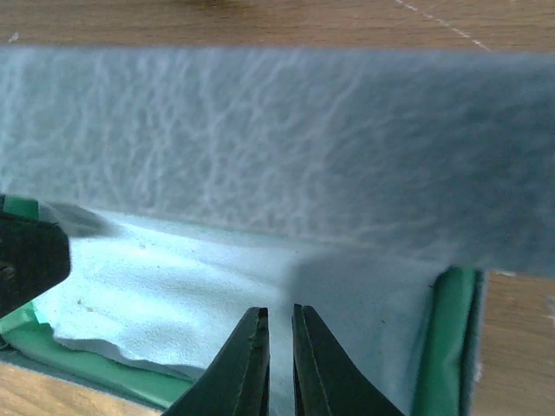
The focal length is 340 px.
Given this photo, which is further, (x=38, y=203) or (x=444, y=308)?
(x=38, y=203)

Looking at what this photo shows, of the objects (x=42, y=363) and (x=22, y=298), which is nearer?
(x=22, y=298)

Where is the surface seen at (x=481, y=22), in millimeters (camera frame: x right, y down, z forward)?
(59, -55, 98)

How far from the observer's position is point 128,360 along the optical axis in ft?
0.408

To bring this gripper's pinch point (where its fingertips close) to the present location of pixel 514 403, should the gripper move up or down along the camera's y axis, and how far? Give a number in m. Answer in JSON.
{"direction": "down", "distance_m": 0.022}

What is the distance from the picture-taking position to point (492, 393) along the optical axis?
9.6cm

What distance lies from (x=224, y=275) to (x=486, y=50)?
107mm

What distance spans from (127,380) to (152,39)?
12.6cm

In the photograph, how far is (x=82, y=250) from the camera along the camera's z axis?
0.133m

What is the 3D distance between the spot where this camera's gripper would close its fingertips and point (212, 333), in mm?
34

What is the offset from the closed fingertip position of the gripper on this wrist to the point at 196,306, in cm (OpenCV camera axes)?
(-3.0, 0.1, 2.4)

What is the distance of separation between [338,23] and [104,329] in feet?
0.447

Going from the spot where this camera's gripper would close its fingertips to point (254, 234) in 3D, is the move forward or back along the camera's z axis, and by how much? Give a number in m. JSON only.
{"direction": "forward", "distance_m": 0.020}

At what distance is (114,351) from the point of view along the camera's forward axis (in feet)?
0.413

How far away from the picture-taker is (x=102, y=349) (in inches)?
5.00

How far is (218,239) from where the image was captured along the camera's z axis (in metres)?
0.120

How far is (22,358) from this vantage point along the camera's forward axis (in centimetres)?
12.8

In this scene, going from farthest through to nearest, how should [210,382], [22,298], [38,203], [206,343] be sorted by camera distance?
[38,203] > [206,343] > [22,298] > [210,382]

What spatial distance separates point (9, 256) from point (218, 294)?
60 millimetres

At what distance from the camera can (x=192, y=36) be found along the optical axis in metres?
0.122

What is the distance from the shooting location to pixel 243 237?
0.117 m

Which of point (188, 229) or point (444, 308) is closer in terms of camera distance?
point (444, 308)

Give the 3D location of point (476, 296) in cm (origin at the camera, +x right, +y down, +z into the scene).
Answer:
(5.6, 2.5, 9.5)

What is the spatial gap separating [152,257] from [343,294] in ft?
0.231

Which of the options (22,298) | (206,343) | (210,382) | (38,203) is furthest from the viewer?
(38,203)

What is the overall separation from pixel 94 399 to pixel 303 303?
0.301 ft

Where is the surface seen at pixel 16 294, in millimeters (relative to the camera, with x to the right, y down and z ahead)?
(-71, 23, 91)
